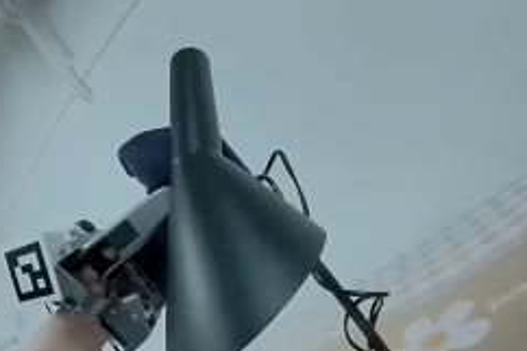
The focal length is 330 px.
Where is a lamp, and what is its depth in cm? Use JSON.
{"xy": [227, 234], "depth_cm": 20.3}
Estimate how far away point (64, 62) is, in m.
1.46
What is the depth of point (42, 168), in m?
1.70
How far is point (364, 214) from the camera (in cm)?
97.9
